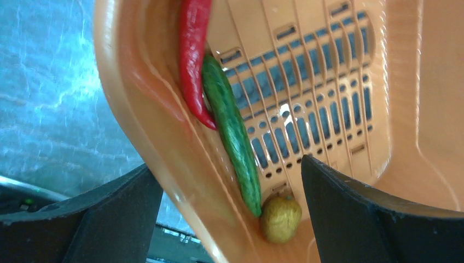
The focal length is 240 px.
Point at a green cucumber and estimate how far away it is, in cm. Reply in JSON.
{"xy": [216, 85], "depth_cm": 23.1}
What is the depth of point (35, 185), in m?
0.28
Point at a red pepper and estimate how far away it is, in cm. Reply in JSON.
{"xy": [189, 40], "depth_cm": 20.4}
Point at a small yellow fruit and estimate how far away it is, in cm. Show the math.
Pixel: (280, 216)
Endpoints: (274, 243), (286, 197)
Apparent size = √((286 - 274)² + (243 - 197)²) = 48 px
True size ≈ 6.4 cm
Distance from the camera = focal length × true size / apparent size = 240 × 6.4 / 48 = 32.0 cm
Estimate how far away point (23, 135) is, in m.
0.25
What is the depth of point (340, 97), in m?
0.30
